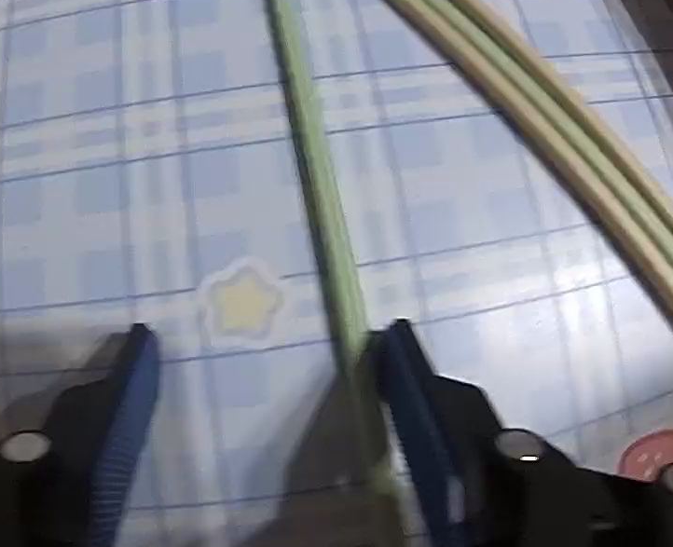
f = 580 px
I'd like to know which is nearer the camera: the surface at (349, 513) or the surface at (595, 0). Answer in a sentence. The surface at (349, 513) is in front.
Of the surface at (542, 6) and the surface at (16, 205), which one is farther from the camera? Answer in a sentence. I think the surface at (542, 6).
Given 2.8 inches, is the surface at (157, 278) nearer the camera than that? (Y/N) N
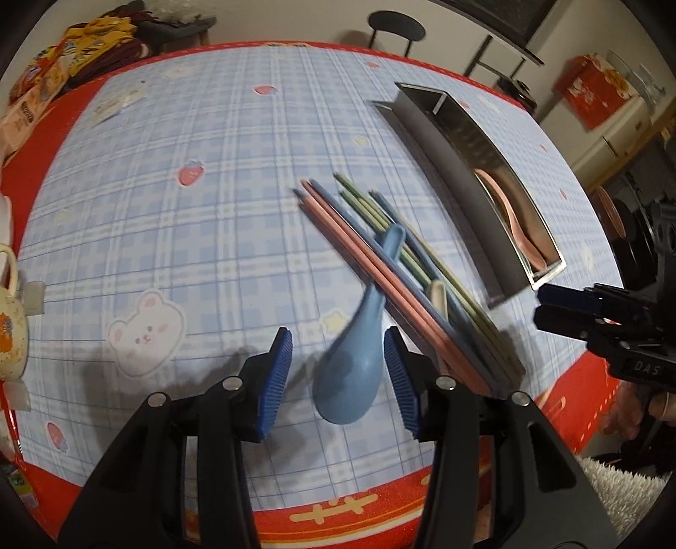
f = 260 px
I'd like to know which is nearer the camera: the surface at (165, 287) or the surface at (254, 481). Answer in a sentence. The surface at (254, 481) is in front.
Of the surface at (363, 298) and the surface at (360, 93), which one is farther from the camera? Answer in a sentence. I think the surface at (360, 93).
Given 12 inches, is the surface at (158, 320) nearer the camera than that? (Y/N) Y
